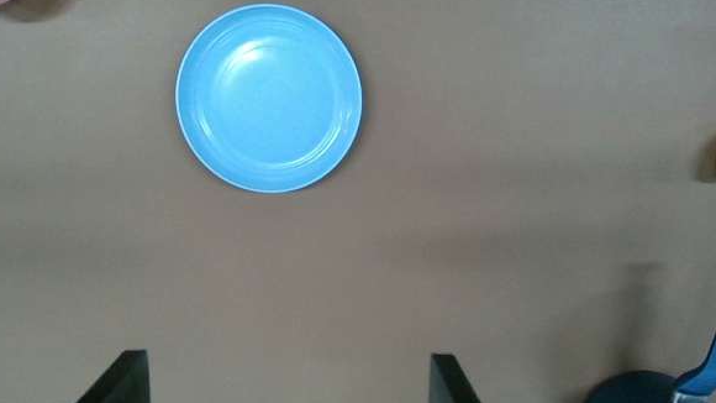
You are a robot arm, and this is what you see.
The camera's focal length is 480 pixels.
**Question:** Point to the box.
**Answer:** I can't spot any box.

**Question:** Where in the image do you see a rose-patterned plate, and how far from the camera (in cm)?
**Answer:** I can't tell, because I don't see any rose-patterned plate.

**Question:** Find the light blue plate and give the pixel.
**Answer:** (268, 97)

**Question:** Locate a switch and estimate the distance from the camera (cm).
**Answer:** I can't answer that: there isn't a switch in the photo.

